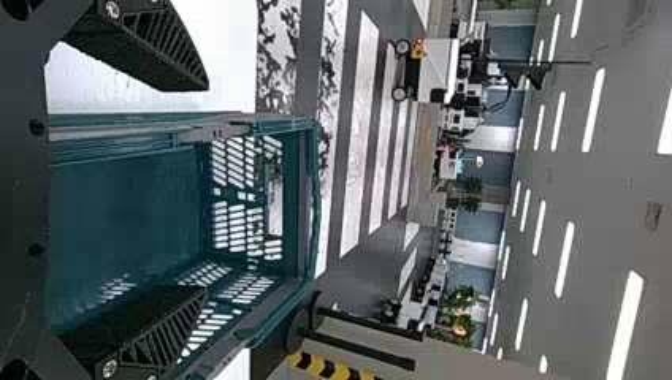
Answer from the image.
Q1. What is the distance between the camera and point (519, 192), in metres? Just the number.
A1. 11.131

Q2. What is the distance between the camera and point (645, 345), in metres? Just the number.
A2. 2.970

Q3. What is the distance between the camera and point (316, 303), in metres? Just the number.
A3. 2.802

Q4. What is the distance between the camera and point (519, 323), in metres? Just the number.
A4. 7.981

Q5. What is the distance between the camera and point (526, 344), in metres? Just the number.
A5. 6.925

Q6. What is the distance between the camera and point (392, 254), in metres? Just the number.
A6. 5.756

